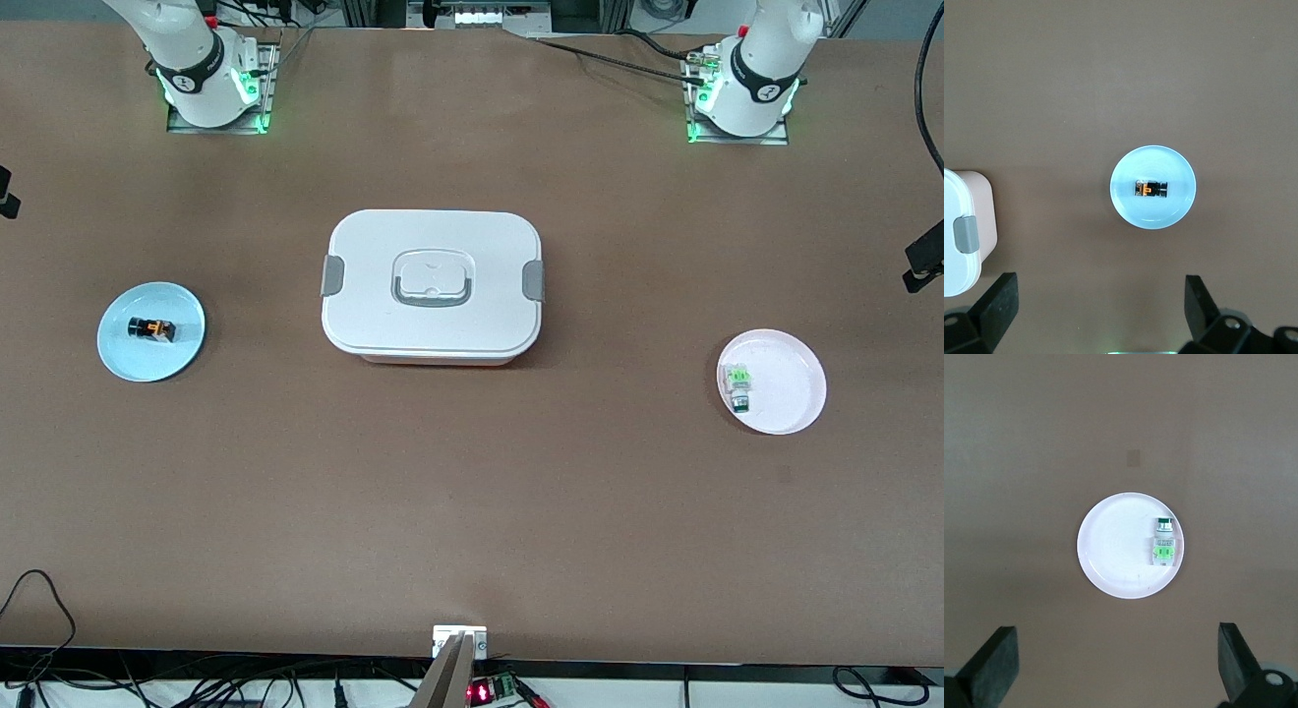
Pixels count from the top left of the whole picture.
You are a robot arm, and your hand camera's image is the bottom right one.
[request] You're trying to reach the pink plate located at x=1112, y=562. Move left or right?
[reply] left
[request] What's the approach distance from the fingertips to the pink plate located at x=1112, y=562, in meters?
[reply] 0.43
